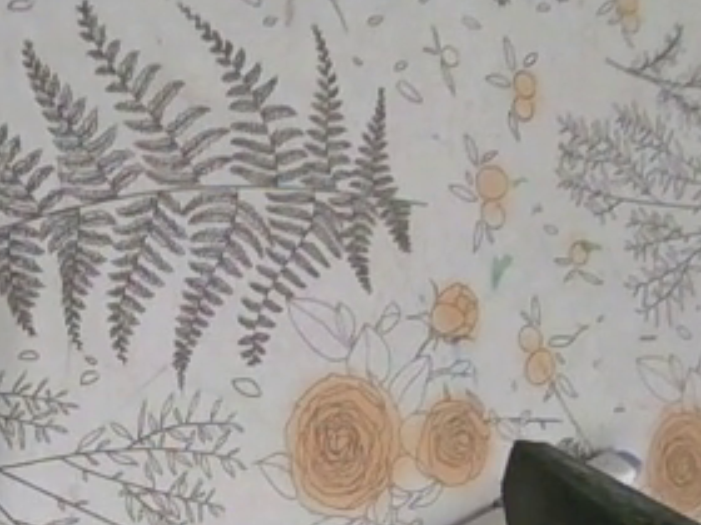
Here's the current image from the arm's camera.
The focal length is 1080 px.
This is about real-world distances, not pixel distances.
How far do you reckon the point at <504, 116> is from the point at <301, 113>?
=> Approximately 7.8cm.
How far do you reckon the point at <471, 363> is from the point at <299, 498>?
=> Approximately 7.4cm.
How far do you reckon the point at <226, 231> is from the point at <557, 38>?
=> Approximately 14.6cm.
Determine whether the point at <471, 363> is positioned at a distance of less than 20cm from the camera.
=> no
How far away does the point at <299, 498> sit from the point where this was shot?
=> Around 29.8cm.
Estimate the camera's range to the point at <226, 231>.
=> 29.3cm from the camera.
